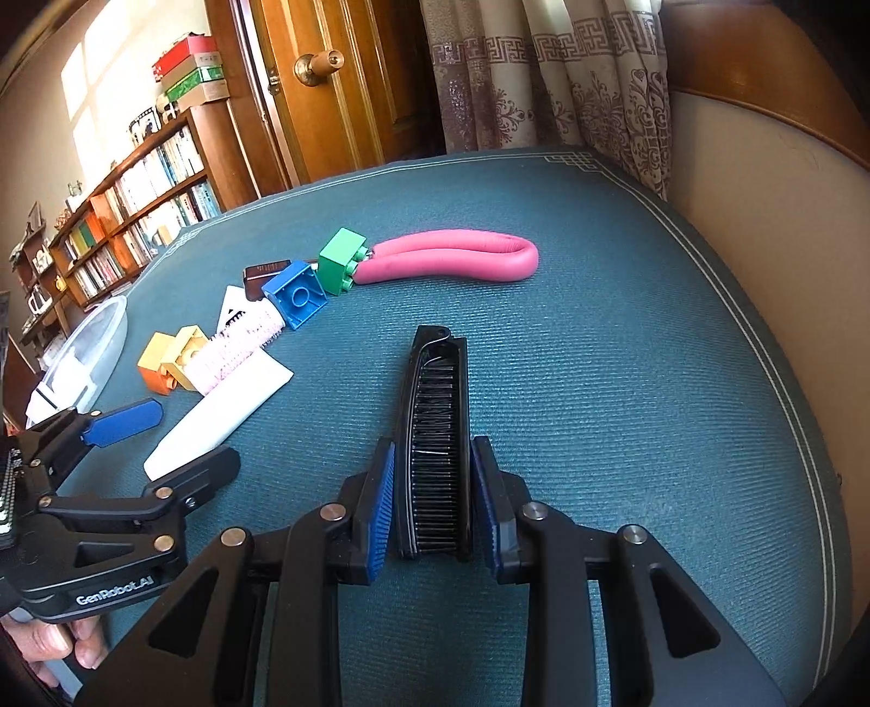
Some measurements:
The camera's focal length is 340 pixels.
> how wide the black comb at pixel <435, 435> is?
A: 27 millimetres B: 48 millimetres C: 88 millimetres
A
